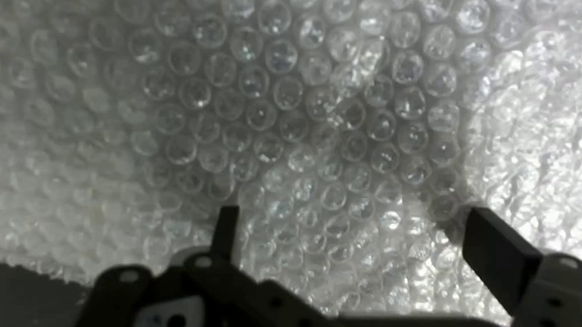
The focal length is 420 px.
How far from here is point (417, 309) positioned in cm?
17.2

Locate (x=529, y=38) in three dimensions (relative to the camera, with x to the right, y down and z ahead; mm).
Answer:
(78, -41, 141)

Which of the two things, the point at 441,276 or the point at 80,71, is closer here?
the point at 80,71

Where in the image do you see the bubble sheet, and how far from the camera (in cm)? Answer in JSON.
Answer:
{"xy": [269, 83], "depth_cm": 14.4}

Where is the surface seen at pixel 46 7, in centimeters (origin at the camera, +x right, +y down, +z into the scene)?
(-8.0, -5.1, 13.4)

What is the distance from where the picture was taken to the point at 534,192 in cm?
16.0

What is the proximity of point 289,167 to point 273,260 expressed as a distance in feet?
0.128

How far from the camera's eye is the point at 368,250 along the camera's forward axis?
164 mm

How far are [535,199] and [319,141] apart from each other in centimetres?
8.5

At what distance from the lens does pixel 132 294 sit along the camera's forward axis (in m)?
0.098

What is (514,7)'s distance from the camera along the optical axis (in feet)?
0.451

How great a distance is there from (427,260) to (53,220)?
0.148 metres

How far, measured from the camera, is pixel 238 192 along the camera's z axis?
15.6 cm

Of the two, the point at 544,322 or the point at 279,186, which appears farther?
the point at 279,186

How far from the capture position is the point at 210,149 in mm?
151

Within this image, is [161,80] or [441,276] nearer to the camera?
[161,80]

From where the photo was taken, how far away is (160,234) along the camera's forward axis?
0.530 feet

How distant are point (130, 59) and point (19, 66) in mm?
39
